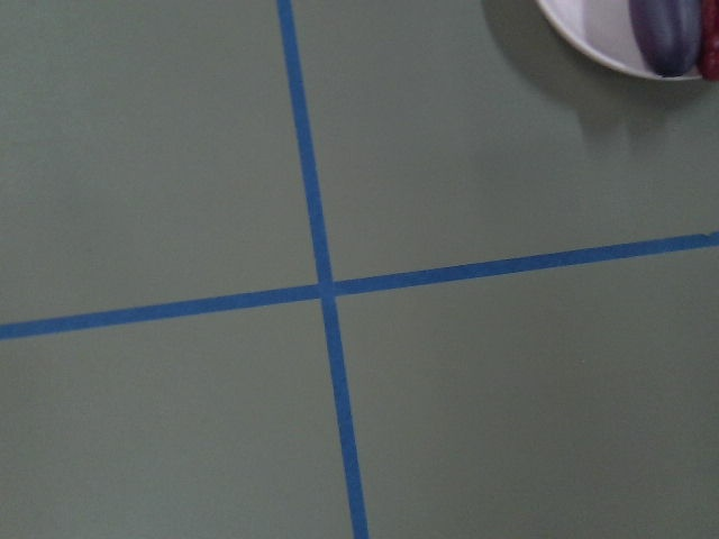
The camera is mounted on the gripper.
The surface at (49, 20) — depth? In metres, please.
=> ~0.354 m
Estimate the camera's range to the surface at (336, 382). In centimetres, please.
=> ~35.3 cm
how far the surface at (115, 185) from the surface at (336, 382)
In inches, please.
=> ~7.9 in
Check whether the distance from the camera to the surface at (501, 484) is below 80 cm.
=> yes
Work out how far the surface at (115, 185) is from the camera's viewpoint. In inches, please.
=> ~13.9 in
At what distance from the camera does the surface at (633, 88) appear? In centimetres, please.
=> ~36.8 cm
